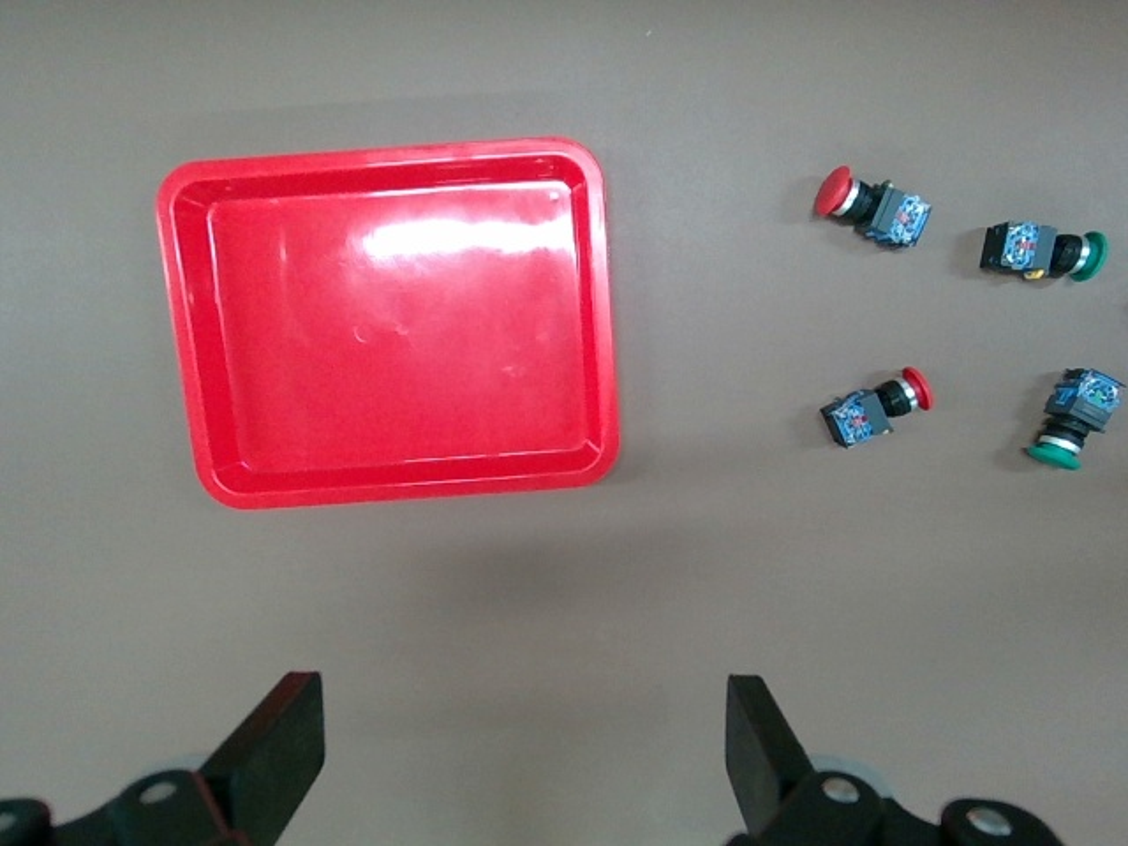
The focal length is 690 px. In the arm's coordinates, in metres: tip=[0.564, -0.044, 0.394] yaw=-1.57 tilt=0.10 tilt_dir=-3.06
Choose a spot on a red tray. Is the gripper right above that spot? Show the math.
Red tray: pixel (393, 312)
Spot straight below the gripper: (553, 417)
Offset right in the image ≈ -0.125 m
Offset up in the image ≈ 0.087 m
Image right, in the arm's axes = (cos(yaw), sin(yaw)) = (cos(-1.57), sin(-1.57)) = (0.001, -1.000)
Image up, in the arm's axes = (-sin(yaw), cos(yaw)) = (1.000, 0.001)
Move = offset right × image right + offset up × image up = -0.125 × (0.001, -1.000) + 0.087 × (1.000, 0.001) = (0.087, 0.125) m
New position = tip + move = (0.564, -0.044) + (0.087, 0.125) = (0.651, 0.081) m
Distance to move = √(0.087² + 0.125²) = 0.152 m
Lined up (within 0.02 m)? 0.152 ≥ 0.02, so no
